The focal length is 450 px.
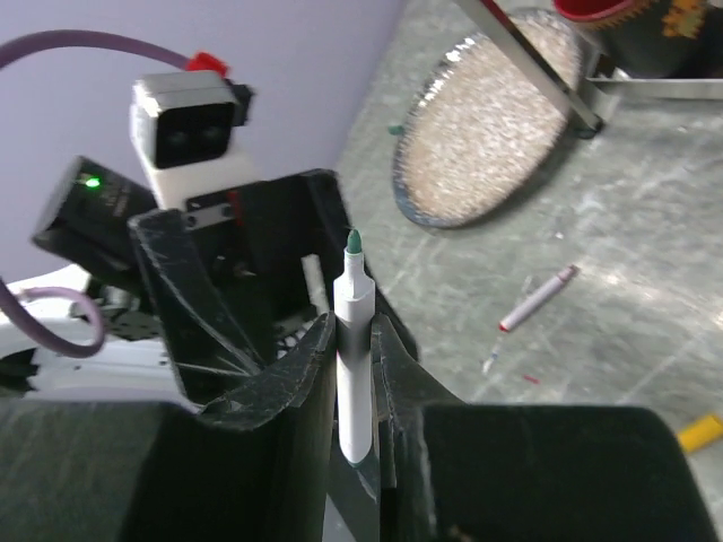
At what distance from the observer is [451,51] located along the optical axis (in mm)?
590

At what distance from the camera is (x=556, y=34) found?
1.505 feet

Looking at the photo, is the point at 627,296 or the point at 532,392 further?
the point at 532,392

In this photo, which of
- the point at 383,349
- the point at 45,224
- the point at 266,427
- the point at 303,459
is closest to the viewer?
the point at 266,427

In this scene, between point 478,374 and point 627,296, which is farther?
point 478,374

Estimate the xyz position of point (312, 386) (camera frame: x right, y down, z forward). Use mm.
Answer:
(-11, 23, 86)

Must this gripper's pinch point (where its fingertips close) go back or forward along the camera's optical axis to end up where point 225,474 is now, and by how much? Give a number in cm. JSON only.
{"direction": "back", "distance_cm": 10.3}

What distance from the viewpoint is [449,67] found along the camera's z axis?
0.598m

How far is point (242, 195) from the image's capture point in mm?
234

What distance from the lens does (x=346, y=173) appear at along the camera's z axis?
782mm

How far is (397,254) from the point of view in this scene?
1.926 feet

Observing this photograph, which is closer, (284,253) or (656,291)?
(284,253)

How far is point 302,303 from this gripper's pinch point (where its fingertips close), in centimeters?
12.6

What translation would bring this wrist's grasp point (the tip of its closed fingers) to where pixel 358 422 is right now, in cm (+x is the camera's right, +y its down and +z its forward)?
(0.1, 4.2, 2.4)

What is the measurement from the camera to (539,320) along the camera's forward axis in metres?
0.390

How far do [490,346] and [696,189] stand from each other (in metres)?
0.208

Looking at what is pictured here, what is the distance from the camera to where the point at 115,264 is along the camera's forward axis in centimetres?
27.3

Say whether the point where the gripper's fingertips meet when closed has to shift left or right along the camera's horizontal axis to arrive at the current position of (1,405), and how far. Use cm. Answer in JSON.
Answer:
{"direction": "left", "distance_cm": 2.4}

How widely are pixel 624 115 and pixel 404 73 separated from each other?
420 millimetres

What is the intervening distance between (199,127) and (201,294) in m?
0.084

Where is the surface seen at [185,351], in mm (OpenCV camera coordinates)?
(-91, 41, 218)

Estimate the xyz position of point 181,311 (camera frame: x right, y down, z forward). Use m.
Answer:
(-0.091, 0.021, 0.213)

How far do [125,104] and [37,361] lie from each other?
0.410m

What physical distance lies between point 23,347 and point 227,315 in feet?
1.128

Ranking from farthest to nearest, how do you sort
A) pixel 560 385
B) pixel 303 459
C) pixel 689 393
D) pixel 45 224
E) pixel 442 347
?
pixel 442 347 > pixel 560 385 > pixel 689 393 > pixel 45 224 > pixel 303 459

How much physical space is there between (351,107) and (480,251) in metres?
0.496

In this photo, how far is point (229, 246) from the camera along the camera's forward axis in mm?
238
